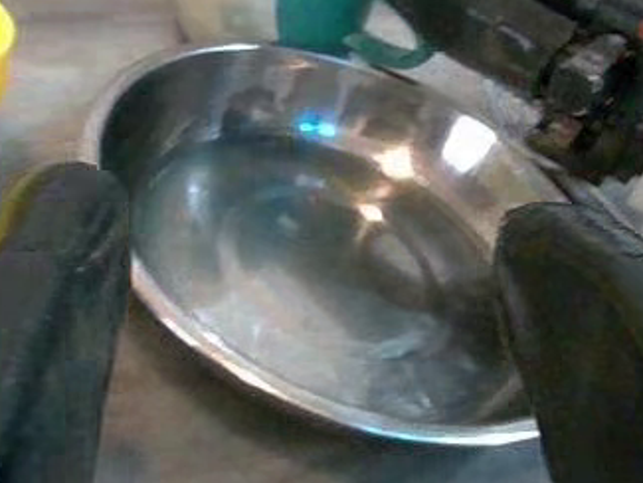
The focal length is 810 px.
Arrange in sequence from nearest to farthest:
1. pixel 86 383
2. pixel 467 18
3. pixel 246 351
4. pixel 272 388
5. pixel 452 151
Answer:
pixel 86 383 < pixel 272 388 < pixel 246 351 < pixel 467 18 < pixel 452 151

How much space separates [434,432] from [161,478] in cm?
6.2

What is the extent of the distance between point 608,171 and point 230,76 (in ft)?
0.40

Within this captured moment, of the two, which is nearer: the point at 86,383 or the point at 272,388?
the point at 86,383

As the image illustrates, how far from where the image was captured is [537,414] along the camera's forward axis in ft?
0.33

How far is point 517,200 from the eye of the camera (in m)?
0.28

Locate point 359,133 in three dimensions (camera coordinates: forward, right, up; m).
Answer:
(0.288, 0.013, 0.039)

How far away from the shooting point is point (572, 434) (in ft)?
0.28

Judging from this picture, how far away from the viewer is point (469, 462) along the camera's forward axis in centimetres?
22.1

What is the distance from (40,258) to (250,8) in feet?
0.73

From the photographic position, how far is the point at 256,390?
0.594 ft

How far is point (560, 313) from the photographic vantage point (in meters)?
0.09

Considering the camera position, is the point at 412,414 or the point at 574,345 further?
the point at 412,414

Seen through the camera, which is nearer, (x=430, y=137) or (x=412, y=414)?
(x=412, y=414)

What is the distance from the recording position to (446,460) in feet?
0.72

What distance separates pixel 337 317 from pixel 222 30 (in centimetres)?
11.9

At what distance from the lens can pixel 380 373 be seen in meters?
0.23

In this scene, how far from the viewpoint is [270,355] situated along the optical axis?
21.6 cm

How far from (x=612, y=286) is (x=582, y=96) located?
163mm

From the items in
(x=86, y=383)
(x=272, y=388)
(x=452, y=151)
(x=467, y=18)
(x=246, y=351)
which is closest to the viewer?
(x=86, y=383)

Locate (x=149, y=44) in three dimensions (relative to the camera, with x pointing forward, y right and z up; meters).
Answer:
(0.310, -0.068, 0.078)

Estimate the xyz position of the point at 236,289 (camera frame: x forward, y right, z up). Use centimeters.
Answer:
(22.7, -2.4, -1.3)

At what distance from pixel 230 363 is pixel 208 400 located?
28 mm
